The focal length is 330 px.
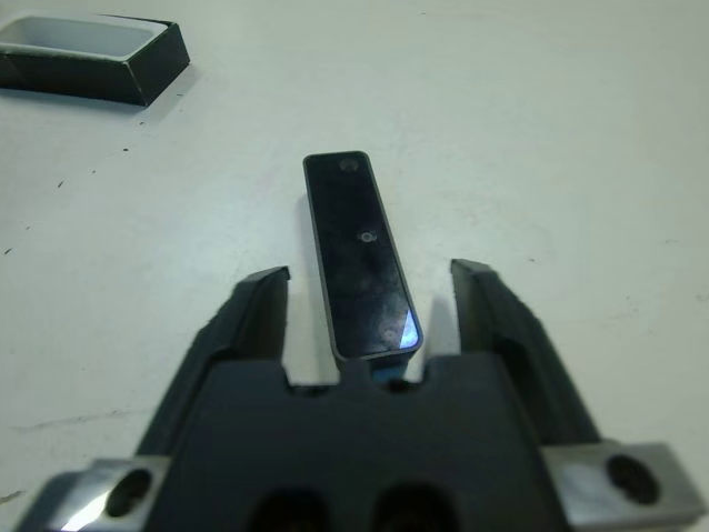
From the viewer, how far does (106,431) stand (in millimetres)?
93

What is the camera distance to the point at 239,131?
17.1 centimetres

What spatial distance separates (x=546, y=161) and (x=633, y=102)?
99 mm

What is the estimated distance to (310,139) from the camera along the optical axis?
0.170 meters

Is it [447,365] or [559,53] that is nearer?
[447,365]

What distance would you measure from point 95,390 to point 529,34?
1.085 ft

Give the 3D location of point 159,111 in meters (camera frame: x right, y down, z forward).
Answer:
(-0.100, -0.079, 0.177)

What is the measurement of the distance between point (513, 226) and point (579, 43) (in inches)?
8.09

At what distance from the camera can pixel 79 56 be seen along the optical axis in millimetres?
164

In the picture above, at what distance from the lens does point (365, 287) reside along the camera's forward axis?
10.0cm

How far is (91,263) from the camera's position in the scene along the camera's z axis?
0.124 metres

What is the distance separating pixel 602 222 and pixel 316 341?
0.454ft

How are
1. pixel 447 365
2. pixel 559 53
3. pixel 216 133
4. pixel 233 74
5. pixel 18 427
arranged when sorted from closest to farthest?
pixel 447 365 < pixel 18 427 < pixel 216 133 < pixel 233 74 < pixel 559 53

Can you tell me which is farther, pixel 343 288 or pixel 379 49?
pixel 379 49

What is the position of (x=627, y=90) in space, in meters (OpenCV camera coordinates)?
(0.179, -0.115, 0.212)

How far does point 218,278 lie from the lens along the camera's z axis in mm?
123

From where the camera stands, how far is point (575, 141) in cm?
17.9

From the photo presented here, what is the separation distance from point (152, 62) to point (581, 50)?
0.281 meters

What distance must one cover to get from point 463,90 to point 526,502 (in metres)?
0.216

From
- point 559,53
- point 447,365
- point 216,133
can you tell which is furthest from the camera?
point 559,53

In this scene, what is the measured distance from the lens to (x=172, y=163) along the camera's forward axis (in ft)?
0.510

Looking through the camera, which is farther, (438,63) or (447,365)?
(438,63)

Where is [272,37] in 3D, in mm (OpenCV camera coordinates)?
(-54, -150, 226)
